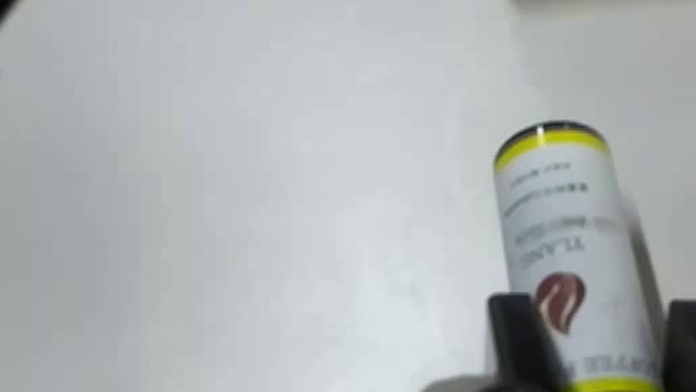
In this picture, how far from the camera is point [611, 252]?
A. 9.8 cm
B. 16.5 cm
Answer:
B.
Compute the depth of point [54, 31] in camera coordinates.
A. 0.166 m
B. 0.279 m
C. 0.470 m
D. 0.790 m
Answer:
B.
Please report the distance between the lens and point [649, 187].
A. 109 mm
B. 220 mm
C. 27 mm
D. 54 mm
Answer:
B.
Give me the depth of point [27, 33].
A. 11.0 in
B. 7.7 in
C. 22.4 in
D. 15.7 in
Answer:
A.
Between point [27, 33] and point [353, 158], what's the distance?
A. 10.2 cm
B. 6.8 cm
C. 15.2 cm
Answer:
A.
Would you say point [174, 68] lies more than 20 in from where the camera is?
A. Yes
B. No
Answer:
B.
